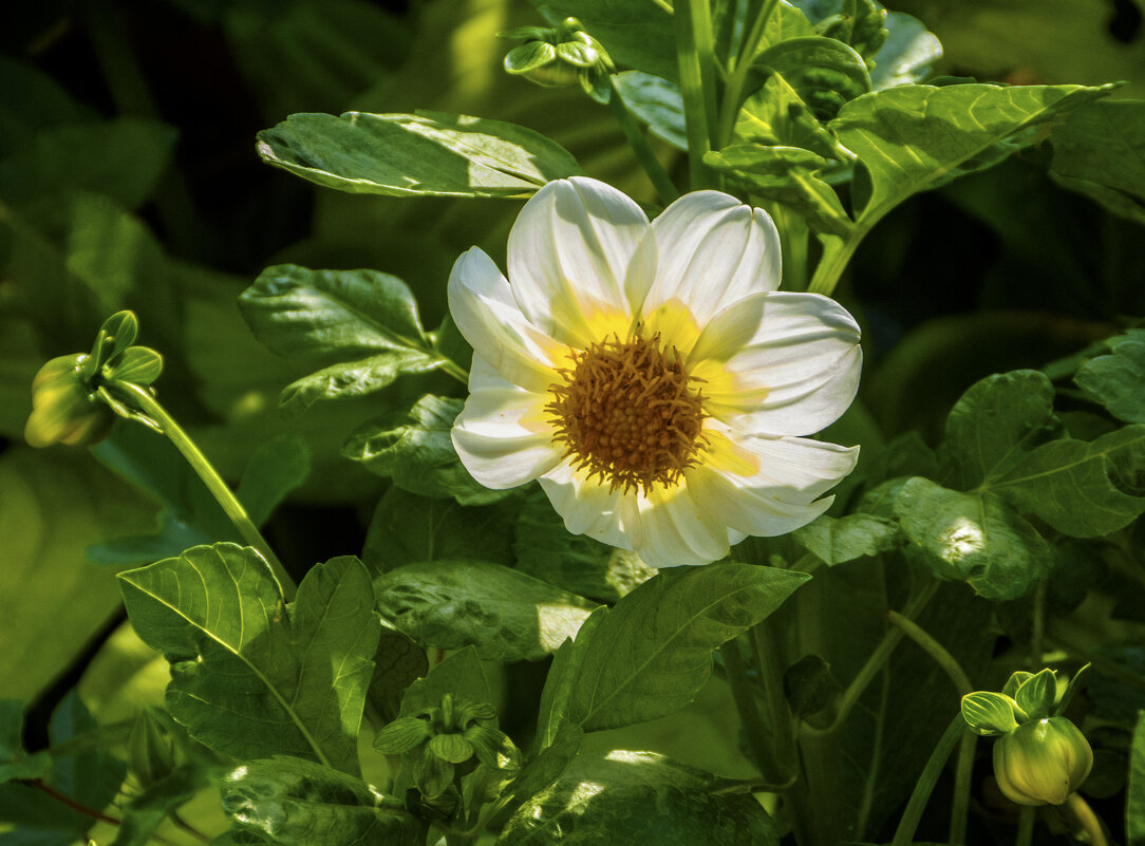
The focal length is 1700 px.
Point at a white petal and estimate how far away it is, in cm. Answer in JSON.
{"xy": [780, 363], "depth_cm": 31.1}
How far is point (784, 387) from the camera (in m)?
0.312
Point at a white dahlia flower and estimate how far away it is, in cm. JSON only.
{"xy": [652, 373], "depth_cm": 32.5}
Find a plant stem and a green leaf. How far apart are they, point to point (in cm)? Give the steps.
Plant stem: at (208, 480), depth ≈ 33.6 cm
Green leaf: at (416, 153), depth ≈ 32.8 cm
Gap in the image plane ≈ 7.6 cm
Depth gap = 33.6 - 32.8 = 0.8 cm
Distance = sqrt(gap in the image plane^2 + depth gap^2) = sqrt(7.6^2 + 0.8^2) = 7.6 cm
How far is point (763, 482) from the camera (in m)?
0.314
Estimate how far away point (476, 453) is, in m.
0.317
